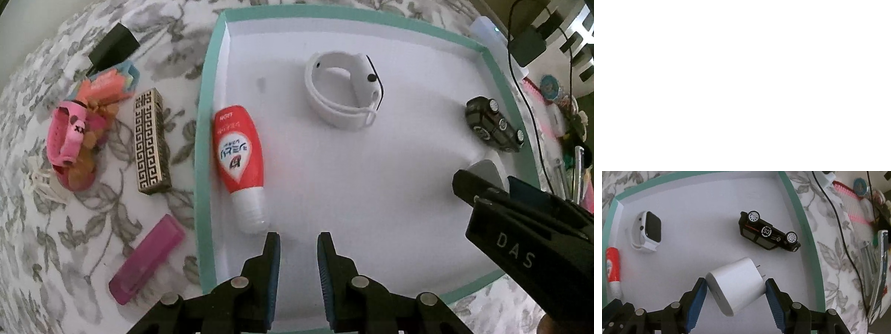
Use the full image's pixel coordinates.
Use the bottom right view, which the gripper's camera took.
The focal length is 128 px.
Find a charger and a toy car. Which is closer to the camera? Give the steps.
Charger: pixel (738, 282), depth: about 10.0 cm
Toy car: pixel (768, 232), depth: about 12.5 cm
Comparison: 10.0 < 12.5
Closer to the camera: charger
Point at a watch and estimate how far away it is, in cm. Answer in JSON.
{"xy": [648, 231], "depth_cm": 12.2}
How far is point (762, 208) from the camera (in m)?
0.168
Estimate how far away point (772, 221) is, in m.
0.162
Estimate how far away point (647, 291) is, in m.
0.130
